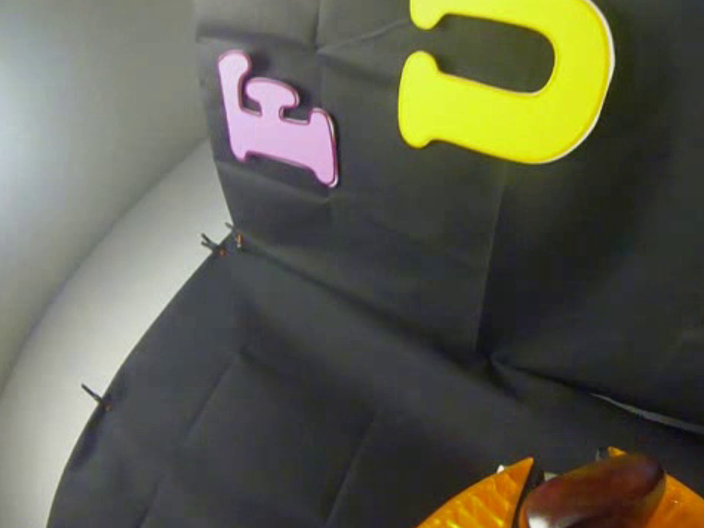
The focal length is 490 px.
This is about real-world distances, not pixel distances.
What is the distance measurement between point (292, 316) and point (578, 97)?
90.3cm

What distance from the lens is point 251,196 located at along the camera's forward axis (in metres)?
1.14

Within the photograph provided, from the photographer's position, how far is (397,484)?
36.01 inches

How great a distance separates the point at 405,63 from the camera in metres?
0.69

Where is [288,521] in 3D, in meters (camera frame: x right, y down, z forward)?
(-0.206, 0.611, 0.910)

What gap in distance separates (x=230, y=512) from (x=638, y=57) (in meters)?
1.25

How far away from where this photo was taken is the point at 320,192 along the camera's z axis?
37.78 inches

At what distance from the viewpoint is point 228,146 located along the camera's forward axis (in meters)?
1.09

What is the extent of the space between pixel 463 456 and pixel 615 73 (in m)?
0.87

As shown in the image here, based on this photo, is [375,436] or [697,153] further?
[375,436]

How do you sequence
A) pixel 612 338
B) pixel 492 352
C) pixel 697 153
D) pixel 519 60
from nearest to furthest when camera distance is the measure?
pixel 697 153, pixel 519 60, pixel 612 338, pixel 492 352

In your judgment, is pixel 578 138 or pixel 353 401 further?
pixel 353 401

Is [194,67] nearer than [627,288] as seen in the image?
No

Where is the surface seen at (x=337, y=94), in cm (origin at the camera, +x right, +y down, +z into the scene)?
(-4.8, -33.0, 80.2)

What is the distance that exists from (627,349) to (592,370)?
0.10 m

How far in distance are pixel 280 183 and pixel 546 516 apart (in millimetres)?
1008

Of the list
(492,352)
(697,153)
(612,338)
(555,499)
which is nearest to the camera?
(555,499)

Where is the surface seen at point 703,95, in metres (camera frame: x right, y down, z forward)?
(0.414, -0.250, 0.438)

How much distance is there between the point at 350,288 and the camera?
3.532ft

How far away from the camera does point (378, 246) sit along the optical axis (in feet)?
3.08

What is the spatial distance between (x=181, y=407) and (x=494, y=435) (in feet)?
2.61

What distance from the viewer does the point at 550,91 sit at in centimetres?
56.6

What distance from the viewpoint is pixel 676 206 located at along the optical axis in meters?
0.54
